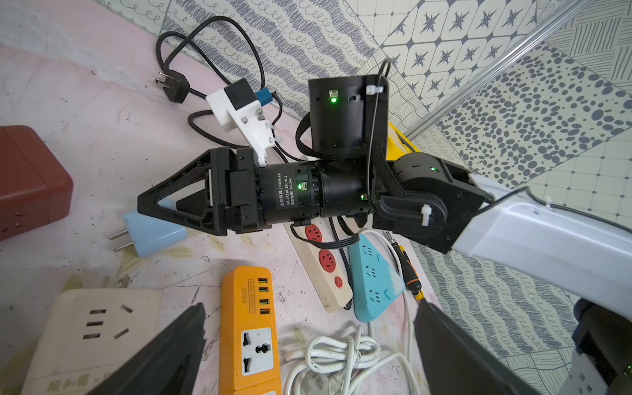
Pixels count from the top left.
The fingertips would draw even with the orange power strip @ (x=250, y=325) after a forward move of 8.2 centimeters.
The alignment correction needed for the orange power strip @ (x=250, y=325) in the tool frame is 6.2 centimeters to the left and 12.7 centimeters down.
